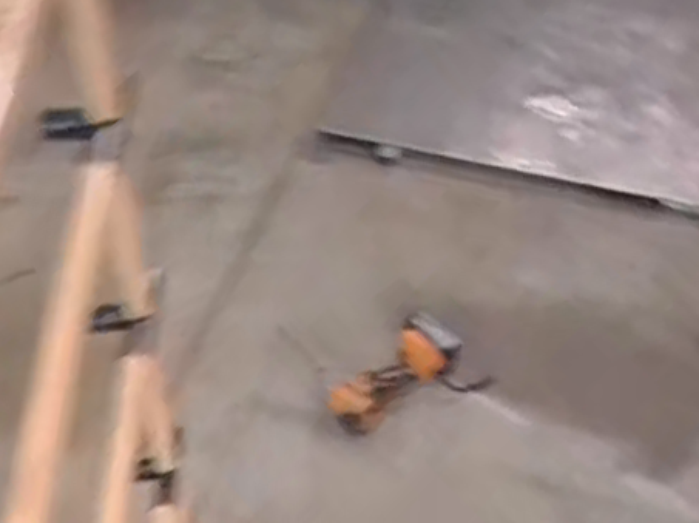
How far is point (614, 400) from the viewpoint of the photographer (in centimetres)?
180.8

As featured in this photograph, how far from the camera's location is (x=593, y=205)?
2.163m

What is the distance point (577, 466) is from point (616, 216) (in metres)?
0.708

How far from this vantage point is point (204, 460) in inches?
65.88

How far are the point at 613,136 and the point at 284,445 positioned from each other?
113.3 cm

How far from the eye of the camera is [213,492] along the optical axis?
1.632 m

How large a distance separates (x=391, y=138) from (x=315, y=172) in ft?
0.847

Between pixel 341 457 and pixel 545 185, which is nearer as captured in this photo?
pixel 341 457

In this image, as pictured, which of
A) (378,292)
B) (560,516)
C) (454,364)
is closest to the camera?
(560,516)

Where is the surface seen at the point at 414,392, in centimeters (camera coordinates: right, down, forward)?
(11.4, 23.0, 172.7)

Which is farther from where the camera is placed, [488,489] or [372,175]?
[372,175]

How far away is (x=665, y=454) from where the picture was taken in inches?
70.47

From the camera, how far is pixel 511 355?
1.809 m

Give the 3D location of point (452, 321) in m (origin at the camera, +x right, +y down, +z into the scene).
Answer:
(0.188, 0.109, 1.783)

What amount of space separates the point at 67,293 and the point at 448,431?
102.4cm

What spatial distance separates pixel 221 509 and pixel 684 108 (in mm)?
1487

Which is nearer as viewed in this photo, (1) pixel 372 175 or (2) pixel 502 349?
(2) pixel 502 349

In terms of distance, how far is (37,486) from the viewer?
0.707 m

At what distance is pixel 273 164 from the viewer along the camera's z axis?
2137mm

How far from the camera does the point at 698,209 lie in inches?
83.96

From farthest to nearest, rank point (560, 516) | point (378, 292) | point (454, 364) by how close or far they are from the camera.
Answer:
point (378, 292)
point (454, 364)
point (560, 516)

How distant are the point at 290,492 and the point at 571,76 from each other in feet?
4.268

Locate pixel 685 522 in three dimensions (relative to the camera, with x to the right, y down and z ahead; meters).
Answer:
(0.548, 0.425, 1.593)
